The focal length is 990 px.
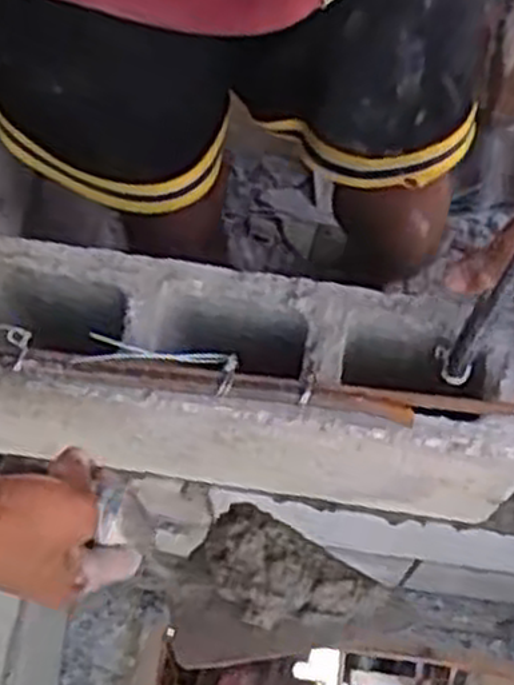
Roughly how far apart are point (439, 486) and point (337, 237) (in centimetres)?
67.7

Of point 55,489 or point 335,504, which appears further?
point 335,504

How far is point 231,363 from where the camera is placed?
57.8 cm

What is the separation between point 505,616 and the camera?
117.2 cm

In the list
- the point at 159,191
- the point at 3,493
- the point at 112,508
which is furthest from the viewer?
the point at 159,191

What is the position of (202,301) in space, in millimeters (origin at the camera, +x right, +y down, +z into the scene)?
(-34, -25, 618)

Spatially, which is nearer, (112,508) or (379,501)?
(112,508)

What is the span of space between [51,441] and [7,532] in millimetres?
285

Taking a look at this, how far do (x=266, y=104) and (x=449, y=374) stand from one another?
0.240 m

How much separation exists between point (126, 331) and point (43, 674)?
62.7 centimetres

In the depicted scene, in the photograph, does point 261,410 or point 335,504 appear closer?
point 261,410

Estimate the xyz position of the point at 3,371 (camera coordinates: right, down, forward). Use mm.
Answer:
(-147, 18, 582)

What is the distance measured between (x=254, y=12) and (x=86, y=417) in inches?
10.65

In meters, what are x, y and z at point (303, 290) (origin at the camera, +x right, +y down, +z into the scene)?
(0.029, -0.032, 0.613)

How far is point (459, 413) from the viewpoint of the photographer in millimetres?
583

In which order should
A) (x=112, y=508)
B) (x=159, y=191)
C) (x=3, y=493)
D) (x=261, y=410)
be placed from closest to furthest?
(x=3, y=493) → (x=112, y=508) → (x=261, y=410) → (x=159, y=191)

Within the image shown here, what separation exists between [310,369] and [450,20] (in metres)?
0.230

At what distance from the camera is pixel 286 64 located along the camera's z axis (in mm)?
649

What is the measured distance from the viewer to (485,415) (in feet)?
1.906

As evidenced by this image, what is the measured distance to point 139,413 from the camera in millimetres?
615

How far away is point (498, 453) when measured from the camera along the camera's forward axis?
0.584 m

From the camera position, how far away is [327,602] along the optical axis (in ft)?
1.613

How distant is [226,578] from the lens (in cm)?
51.9
